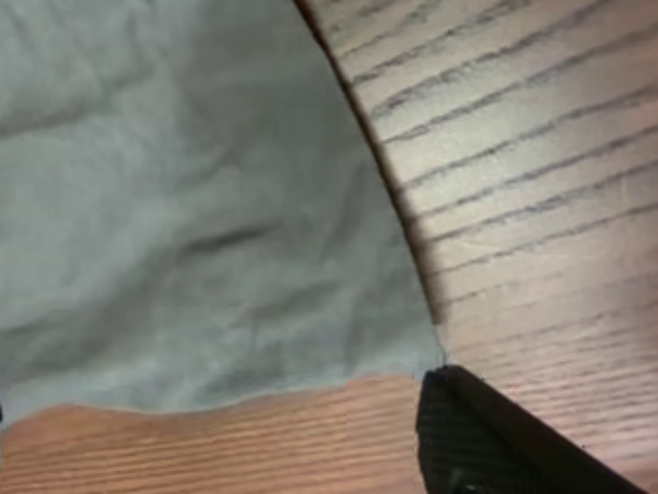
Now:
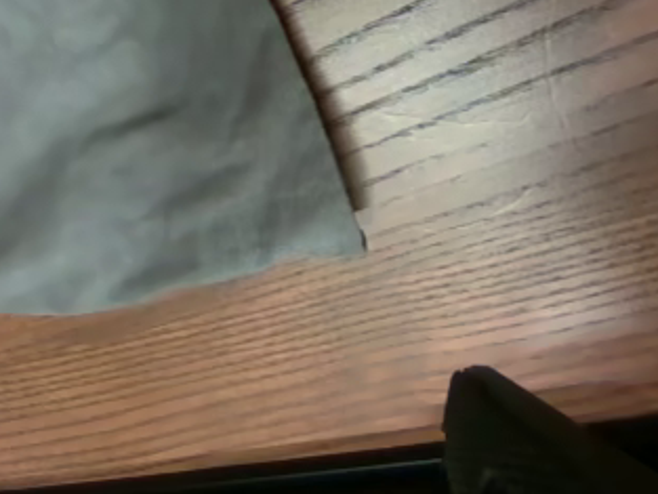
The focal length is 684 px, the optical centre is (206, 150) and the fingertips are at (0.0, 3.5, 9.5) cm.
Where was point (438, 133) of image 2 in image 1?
[515, 262]
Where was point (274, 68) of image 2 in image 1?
[366, 197]
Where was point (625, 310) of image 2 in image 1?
out of view
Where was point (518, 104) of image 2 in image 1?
[593, 239]
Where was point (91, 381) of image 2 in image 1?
[155, 473]
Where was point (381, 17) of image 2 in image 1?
[465, 158]
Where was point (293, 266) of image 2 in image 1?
[368, 377]
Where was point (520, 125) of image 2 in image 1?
[595, 258]
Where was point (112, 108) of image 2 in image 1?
[210, 224]
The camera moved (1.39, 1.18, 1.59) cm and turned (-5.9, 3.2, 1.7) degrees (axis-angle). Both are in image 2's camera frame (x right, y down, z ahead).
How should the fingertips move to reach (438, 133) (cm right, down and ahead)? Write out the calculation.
Match in image 1: (515, 262)
Lens distortion: small
Without the rotation = (515, 262) rotated by (5.9, -3.2, -1.7) degrees = (469, 181)
Disparity in y = 181 - 133 = 48 px
Pixels from centre = 181 - 150 = 31 px
Depth = (focal length · move down - pixels from centre · move ahead) / disparity = (684 · 1.18 - 31 · 1.59) / 48 = (807.12 - 49.29) / 48 = 757.83 / 48 = 15.8 cm
Right of the camera = (x - centre x) · depth / focal length = (438 - 206) · 15.8 / 684 = 5.4 cm
Down from the camera = (y - centre y) · depth / focal length = (133 - 150) · 15.8 / 684 = -0.4 cm
From the fingertips = (right, down, depth) - fingertips = (5.4, -0.4, 15.8) - (0.0, 3.5, 9.5) = (5.4, -3.9, 6.3) cm
Would the fingertips close on that exact spot? no
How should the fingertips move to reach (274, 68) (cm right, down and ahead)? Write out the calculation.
Match in image 1: (366, 197)
Lens distortion: small
Without the rotation = (366, 197) rotated by (5.9, -3.2, -1.7) degrees = (326, 122)
Disparity in y = 122 - 68 = 54 px
Pixels from centre = 122 - 150 = -28 px
Depth = (focal length · move down - pixels from centre · move ahead) / disparity = (684 · 1.18 - (-28) · 1.59) / 54 = (807.12 - (-44.52)) / 54 = 851.64 / 54 = 15.8 cm
Right of the camera = (x - centre x) · depth / focal length = (274 - 206) · 15.8 / 684 = 1.6 cm
Down from the camera = (y - centre y) · depth / focal length = (68 - 150) · 15.8 / 684 = -1.9 cm
From the fingertips = (right, down, depth) - fingertips = (1.6, -1.9, 15.8) - (0.0, 3.5, 9.5) = (1.6, -5.4, 6.3) cm
Would the fingertips close on that exact spot? no
